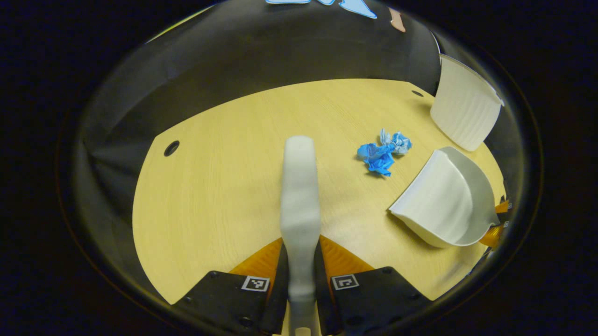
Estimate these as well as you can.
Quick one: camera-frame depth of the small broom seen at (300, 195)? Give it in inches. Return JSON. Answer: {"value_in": 5.4}
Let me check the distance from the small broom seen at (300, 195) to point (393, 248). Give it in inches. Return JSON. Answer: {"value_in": 5.8}
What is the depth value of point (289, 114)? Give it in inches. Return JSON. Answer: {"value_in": 11.9}
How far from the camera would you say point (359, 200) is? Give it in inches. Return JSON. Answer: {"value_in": 7.3}
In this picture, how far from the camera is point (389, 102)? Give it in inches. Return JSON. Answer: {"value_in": 12.9}
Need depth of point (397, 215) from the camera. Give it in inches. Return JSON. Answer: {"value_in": 6.2}
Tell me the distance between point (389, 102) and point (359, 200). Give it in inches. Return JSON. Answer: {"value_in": 14.0}
